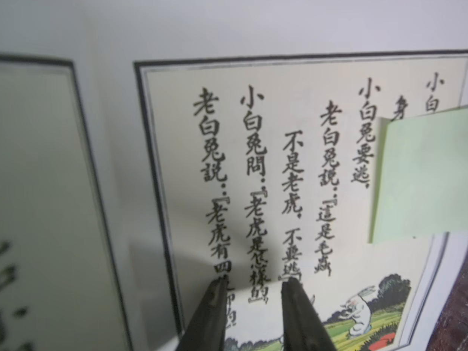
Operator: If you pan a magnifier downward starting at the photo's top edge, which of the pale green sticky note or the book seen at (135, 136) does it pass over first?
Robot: the book
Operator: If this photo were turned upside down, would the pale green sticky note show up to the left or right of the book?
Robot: left
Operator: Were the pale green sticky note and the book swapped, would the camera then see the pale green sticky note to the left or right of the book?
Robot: left
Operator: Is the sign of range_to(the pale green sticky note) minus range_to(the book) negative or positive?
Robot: positive
